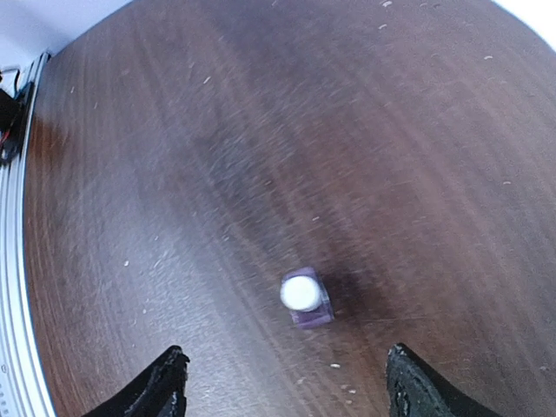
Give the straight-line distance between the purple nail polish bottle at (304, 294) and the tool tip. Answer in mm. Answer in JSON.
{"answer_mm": 40}
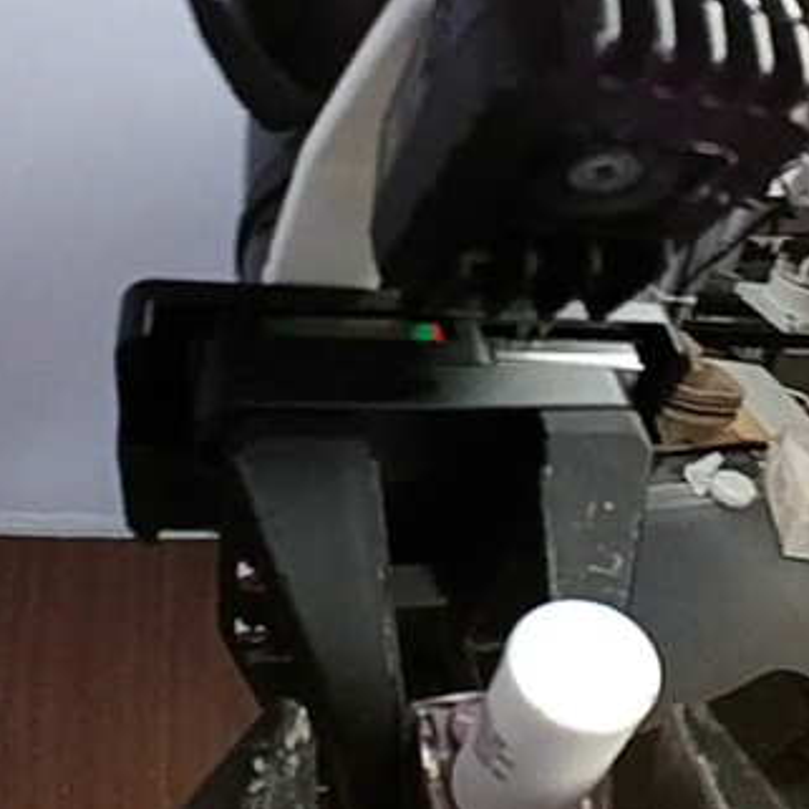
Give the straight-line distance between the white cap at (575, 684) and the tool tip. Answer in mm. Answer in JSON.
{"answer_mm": 26}
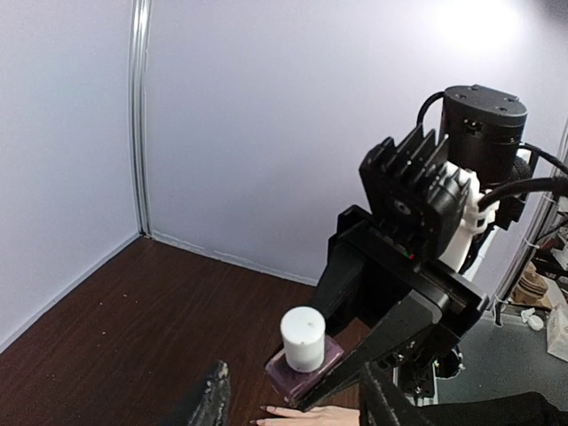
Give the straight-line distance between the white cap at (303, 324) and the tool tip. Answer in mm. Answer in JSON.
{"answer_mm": 19}
